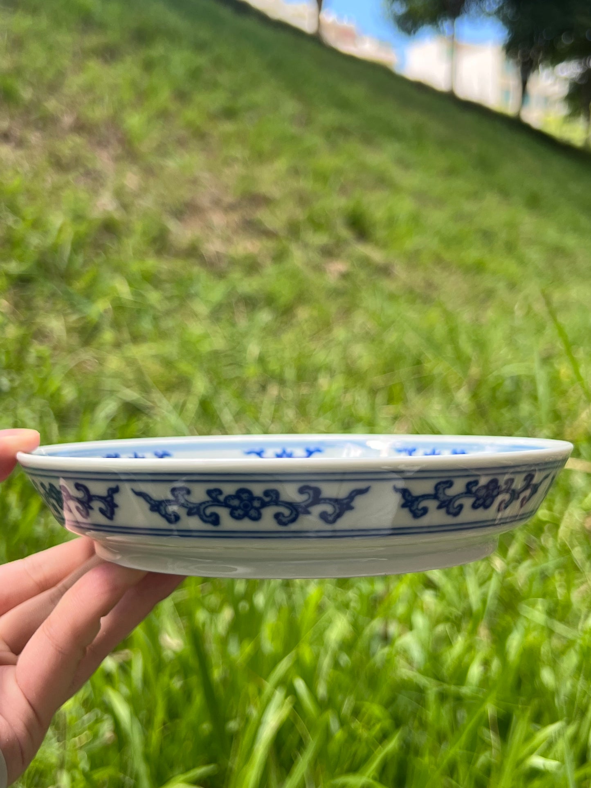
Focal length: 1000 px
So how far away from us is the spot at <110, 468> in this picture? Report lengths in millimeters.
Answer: 331
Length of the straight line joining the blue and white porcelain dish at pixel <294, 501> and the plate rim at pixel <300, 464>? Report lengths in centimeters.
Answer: 1.4
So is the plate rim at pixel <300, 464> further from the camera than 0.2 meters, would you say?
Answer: yes
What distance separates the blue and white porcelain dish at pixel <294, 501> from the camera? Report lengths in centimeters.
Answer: 32.3
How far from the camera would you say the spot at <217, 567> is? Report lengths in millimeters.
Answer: 357
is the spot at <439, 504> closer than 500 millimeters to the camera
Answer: yes
